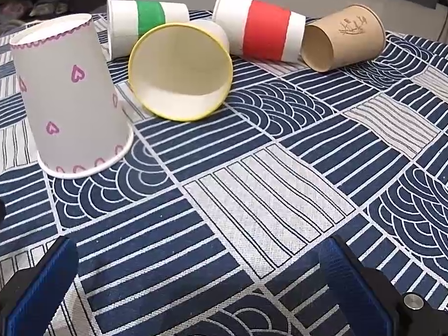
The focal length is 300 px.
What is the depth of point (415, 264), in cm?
11.7
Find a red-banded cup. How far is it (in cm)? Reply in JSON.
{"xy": [262, 29], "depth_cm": 26.5}
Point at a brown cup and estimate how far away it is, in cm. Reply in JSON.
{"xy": [342, 36], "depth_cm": 24.7}
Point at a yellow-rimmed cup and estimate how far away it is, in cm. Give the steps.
Location: (181, 71)
Edges: (127, 75), (232, 68)
Span in pixels = √((232 − 127)² + (75 − 68)²) = 105 px
True span ≈ 7.6 cm
Distance from the camera = focal length × true span ÷ span in pixels = 300 × 7.6 ÷ 105 = 21.7 cm
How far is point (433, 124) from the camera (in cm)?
20.5
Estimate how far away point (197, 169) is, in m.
0.18
